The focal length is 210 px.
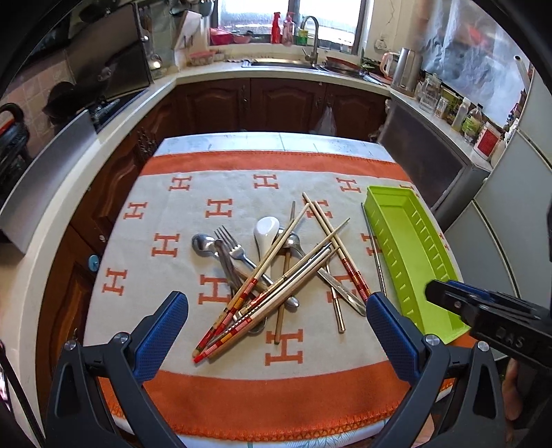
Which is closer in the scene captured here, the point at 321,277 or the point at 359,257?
the point at 321,277

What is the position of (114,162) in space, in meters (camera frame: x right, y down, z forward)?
(-0.418, -0.186, 0.413)

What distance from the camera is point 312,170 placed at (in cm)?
44.5

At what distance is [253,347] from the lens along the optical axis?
0.233 m

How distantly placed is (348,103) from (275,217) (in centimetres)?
93.2

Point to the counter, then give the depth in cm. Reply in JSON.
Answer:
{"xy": [236, 72], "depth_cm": 74.2}

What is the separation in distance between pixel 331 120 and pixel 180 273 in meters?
1.019

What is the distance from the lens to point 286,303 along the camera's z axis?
262 millimetres

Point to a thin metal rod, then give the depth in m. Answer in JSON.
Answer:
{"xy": [374, 248], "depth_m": 0.329}

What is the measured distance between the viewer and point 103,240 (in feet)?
1.270

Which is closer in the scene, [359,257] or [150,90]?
[359,257]

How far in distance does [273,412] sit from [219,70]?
1156mm

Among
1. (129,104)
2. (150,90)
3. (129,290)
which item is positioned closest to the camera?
(129,290)

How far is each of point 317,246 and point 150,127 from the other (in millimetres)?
710

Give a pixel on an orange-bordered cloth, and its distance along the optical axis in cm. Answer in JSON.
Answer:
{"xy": [166, 214], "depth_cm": 34.8}

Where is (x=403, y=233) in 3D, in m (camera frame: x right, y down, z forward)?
(0.248, 0.001, 0.355)

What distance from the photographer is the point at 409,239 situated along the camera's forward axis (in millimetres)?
347

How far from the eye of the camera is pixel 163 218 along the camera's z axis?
1.122 feet

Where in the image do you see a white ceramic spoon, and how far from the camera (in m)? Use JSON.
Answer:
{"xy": [266, 231], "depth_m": 0.316}

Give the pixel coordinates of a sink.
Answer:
[286, 64]

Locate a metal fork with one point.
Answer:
(229,243)

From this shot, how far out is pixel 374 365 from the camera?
219 mm

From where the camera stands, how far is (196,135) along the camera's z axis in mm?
529
